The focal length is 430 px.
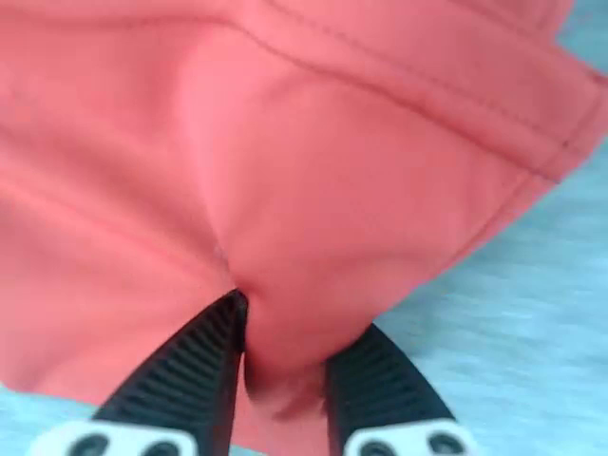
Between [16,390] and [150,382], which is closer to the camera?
[150,382]

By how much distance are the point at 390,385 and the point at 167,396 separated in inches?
1.81

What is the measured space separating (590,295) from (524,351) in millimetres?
30

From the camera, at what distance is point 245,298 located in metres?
0.124

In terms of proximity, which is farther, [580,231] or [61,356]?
[61,356]

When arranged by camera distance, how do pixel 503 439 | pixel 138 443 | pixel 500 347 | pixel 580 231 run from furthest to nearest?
pixel 503 439
pixel 500 347
pixel 580 231
pixel 138 443

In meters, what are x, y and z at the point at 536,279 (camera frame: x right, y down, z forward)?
(0.073, 0.017, 0.142)

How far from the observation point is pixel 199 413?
0.083 meters

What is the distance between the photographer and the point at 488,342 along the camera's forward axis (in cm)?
15.5

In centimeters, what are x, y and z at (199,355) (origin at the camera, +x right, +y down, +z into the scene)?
(-2.6, 2.9, 9.7)

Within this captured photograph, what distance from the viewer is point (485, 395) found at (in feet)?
0.549

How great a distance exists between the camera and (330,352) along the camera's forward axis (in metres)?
0.110

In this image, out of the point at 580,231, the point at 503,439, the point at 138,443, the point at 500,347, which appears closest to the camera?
the point at 138,443

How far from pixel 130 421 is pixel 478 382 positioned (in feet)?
0.430

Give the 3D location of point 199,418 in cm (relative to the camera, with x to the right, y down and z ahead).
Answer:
(-2.2, 3.6, 8.2)

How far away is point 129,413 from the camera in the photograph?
0.080 meters

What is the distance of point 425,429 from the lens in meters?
0.078

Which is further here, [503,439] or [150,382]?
[503,439]

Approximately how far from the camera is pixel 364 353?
102 mm

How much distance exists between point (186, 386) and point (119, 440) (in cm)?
1.7

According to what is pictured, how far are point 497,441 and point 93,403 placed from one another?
165 millimetres

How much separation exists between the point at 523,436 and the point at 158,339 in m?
0.151

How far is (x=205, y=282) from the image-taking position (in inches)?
5.65
